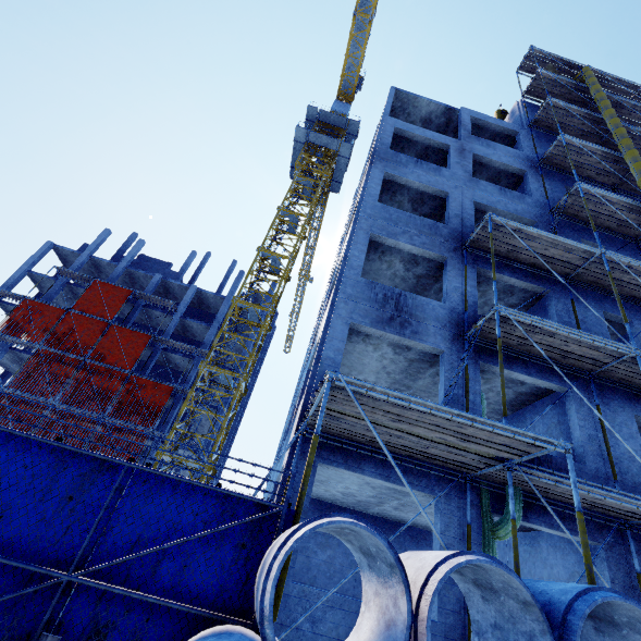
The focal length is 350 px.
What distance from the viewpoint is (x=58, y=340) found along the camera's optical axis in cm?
3205

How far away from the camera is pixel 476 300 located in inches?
453

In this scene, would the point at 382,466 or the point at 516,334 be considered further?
the point at 516,334

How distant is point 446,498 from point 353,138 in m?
33.8

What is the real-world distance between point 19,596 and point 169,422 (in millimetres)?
29391

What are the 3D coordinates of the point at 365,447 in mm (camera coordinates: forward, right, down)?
(7933, 1034, 2913)

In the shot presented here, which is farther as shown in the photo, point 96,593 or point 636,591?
point 636,591

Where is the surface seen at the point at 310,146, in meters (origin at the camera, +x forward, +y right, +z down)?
(37.73, -1.00, -18.79)

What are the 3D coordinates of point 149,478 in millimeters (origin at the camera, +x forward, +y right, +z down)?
(4212, -2048, 1897)

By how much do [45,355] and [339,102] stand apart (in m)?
39.7

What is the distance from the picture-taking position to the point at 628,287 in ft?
40.5

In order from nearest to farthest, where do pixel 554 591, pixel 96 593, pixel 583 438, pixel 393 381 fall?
pixel 554 591 → pixel 96 593 → pixel 583 438 → pixel 393 381

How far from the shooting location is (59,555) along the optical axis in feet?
12.1

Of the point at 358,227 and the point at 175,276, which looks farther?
the point at 175,276

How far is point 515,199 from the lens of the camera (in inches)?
607

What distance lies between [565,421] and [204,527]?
36.4ft

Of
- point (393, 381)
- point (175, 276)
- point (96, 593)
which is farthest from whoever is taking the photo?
point (175, 276)

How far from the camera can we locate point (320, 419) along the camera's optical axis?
4990 mm

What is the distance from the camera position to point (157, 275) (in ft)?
126

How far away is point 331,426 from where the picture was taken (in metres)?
7.44

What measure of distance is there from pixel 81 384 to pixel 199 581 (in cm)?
3117

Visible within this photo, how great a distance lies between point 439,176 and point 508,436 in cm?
1261

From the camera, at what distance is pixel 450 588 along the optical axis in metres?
6.93
